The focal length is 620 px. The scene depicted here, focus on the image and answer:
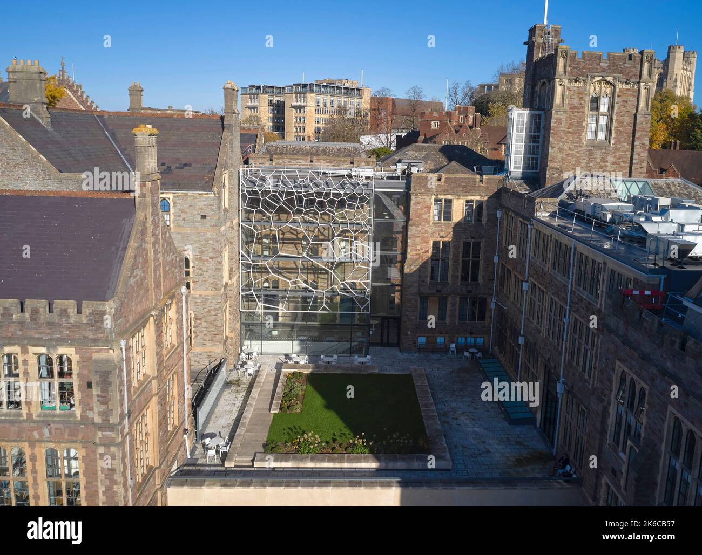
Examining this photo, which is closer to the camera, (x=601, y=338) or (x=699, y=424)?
(x=699, y=424)

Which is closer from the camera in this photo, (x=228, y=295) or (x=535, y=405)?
(x=535, y=405)

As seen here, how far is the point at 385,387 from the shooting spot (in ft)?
99.2

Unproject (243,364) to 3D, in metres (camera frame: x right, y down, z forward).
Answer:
(-5.76, 4.70, 33.28)

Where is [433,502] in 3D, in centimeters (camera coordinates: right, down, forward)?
(270, 736, 2020)

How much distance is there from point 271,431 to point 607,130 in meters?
22.9

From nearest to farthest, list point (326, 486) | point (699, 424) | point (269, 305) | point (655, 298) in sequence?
point (699, 424) < point (655, 298) < point (326, 486) < point (269, 305)

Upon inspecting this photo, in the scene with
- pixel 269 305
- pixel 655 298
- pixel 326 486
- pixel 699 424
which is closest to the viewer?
pixel 699 424

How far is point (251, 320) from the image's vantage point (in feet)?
113

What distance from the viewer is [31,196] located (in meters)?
18.2

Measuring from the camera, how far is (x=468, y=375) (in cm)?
3250

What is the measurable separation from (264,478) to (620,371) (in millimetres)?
11654

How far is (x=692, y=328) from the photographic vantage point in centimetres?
1382

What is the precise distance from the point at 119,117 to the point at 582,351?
1008 inches

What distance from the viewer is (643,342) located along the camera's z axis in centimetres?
1527

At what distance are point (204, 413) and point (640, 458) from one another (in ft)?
57.5

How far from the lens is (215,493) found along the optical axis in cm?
2042

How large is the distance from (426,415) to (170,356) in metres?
11.6

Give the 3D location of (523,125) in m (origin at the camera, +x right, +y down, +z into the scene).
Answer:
(9.36, -8.26, 33.59)

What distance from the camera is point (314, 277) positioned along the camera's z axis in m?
34.7

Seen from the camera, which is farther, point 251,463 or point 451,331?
point 451,331

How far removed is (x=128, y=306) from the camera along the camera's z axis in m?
16.7

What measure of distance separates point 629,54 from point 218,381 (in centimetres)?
2643
